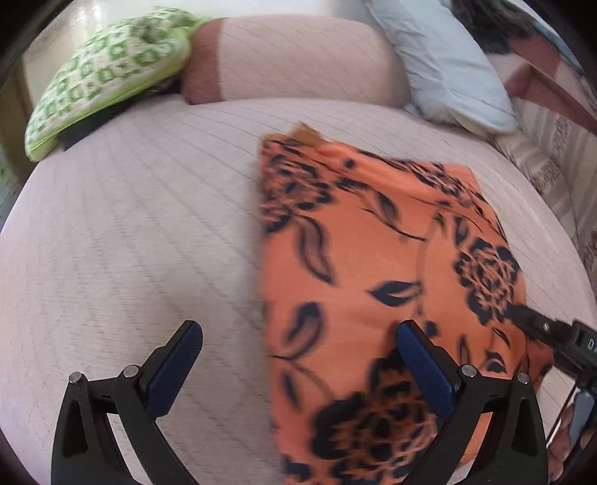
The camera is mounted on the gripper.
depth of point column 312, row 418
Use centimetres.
8
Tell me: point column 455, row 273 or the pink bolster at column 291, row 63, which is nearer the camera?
point column 455, row 273
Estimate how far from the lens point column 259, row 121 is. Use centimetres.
31
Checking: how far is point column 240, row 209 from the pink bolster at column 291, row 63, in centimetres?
39
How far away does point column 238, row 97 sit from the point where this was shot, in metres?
0.39
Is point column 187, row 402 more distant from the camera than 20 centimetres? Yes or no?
No.
